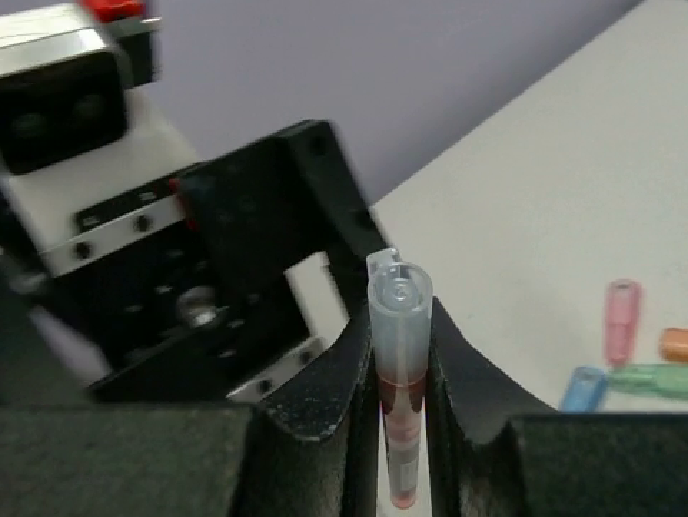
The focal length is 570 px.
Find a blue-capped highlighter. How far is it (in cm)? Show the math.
Pixel: (587, 388)
Endpoints: (568, 385), (601, 399)
Size in pixels = sqrt((601 - 568)**2 + (399 - 385)**2) = 36 px
Actual size ~ 2.8 cm
Distance from the camera = focal length * actual size / size in pixels = 570 * 2.8 / 36 = 44.3 cm
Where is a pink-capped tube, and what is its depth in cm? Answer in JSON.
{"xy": [624, 292], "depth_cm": 51.2}
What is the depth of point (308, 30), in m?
0.68
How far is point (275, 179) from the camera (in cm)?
21.0
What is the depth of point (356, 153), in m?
0.79
